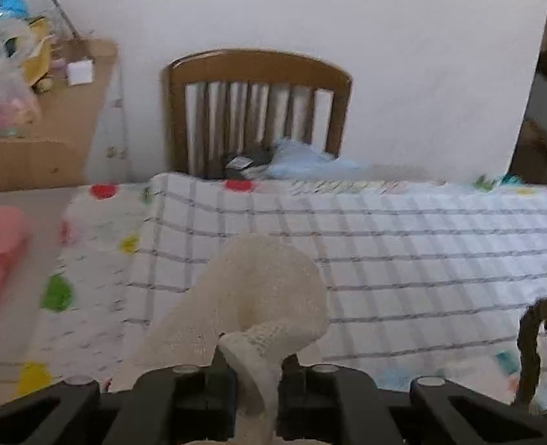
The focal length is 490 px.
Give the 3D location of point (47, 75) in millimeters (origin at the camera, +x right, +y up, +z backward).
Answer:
(-495, 326, -957)

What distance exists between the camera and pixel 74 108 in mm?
829

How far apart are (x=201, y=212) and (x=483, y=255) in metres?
0.366

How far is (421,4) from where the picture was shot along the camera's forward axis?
4.012ft

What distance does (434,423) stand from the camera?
0.079 metres

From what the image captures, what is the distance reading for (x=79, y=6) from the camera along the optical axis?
1.061 metres

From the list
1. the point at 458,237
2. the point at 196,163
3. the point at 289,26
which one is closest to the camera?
the point at 458,237

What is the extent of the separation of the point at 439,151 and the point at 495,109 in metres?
0.243

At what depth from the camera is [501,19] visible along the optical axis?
1.281 metres

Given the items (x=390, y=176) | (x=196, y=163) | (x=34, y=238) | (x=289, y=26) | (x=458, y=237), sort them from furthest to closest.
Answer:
1. (x=390, y=176)
2. (x=196, y=163)
3. (x=289, y=26)
4. (x=458, y=237)
5. (x=34, y=238)

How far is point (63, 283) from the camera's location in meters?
0.490

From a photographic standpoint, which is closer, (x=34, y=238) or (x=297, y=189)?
(x=34, y=238)

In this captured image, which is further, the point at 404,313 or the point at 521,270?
the point at 521,270

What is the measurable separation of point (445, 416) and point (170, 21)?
4.006ft

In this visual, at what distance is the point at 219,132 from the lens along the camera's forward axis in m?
1.279

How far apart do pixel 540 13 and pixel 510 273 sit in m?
1.162

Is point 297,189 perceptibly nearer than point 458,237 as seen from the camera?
No

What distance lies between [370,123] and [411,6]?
1.212 ft

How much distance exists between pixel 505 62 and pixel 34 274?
1.444 meters

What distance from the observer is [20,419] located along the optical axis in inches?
2.85

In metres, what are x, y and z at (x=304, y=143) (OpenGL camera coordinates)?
(0.080, 0.208, -1.267)

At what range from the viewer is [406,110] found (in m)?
1.406

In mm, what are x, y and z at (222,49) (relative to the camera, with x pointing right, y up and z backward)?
(-130, 448, -1205)
